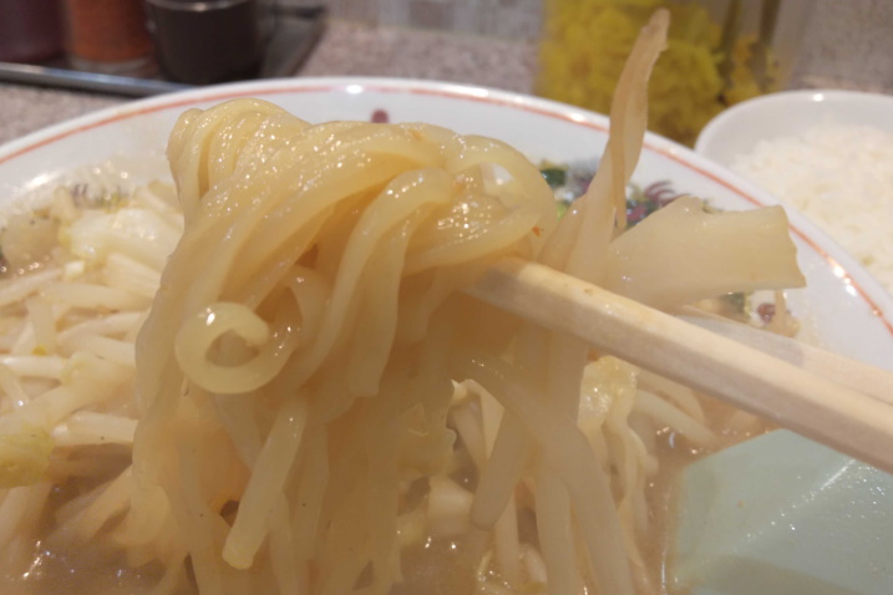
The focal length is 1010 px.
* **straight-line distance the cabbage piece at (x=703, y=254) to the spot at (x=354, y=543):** 0.097 m.
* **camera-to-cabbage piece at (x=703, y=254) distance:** 0.198 m.
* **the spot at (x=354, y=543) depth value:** 0.226 m.
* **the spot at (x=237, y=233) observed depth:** 0.187 m.
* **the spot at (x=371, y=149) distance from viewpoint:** 0.190 m.
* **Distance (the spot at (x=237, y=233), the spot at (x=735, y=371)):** 0.095 m.
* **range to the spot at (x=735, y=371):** 0.183 m.
